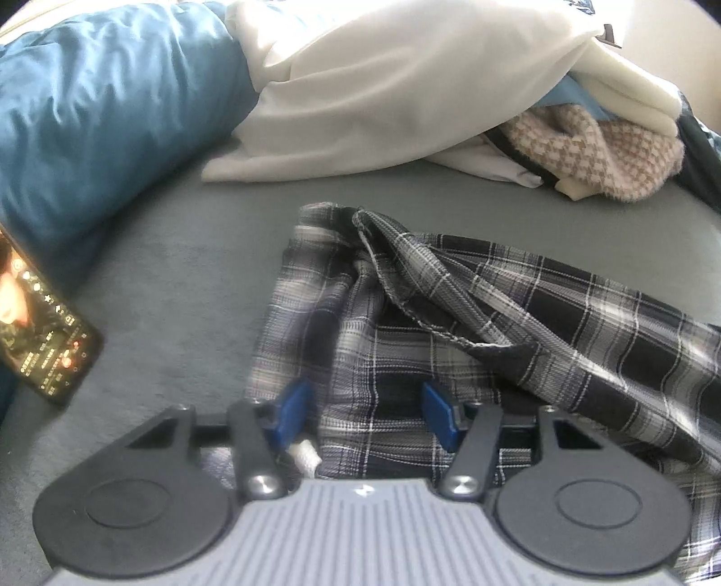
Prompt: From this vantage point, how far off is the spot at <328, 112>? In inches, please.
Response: 10.4 in

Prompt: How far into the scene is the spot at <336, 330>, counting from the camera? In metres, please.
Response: 0.169 m

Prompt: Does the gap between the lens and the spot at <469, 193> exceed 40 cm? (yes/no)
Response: no

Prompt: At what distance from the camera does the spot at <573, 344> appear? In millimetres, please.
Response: 155 mm

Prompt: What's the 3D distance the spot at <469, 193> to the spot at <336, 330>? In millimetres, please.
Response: 176 mm

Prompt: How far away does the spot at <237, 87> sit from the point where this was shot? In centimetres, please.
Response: 33.5 cm

